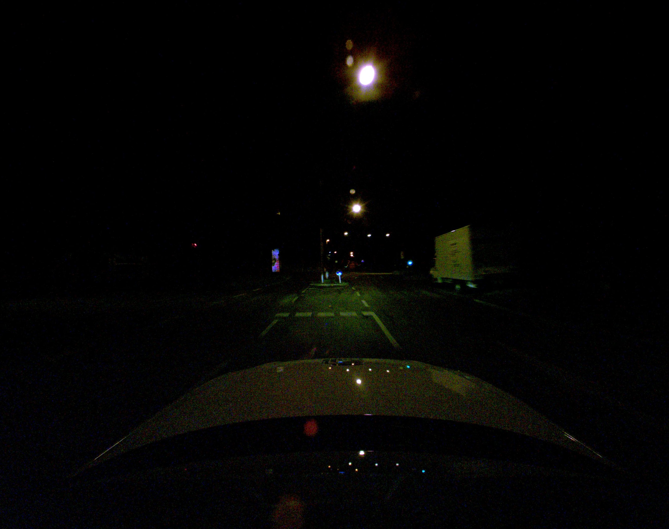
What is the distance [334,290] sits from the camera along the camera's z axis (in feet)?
47.8

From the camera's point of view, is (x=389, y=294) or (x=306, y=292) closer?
(x=389, y=294)

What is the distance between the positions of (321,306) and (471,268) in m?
6.33

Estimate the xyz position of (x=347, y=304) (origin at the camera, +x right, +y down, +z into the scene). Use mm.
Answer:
(309, 1537, 9294)

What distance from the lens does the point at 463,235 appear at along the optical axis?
10.9 meters

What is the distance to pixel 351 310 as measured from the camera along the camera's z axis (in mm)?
8364

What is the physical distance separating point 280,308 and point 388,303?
13.2 feet

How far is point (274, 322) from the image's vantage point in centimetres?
671

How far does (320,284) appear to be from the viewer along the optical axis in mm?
18513

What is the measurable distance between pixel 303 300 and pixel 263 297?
8.14ft

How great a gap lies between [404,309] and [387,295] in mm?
3589

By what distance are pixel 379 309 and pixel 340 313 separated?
1511 millimetres

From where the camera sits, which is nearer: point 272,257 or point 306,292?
point 306,292

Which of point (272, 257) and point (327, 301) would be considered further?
point (272, 257)

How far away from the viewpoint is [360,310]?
820 cm

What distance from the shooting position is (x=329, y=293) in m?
13.2

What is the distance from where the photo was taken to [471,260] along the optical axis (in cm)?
1028

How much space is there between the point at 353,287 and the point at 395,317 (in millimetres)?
8770

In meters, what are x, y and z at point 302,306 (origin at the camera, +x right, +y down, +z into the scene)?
(-1.34, 1.57, 9.07)

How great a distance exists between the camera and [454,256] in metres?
12.0

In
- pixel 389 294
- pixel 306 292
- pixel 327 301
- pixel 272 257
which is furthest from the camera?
pixel 272 257

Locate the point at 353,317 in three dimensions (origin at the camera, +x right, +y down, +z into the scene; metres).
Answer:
(0.42, 1.53, 7.10)

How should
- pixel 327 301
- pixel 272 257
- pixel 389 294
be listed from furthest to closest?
1. pixel 272 257
2. pixel 389 294
3. pixel 327 301
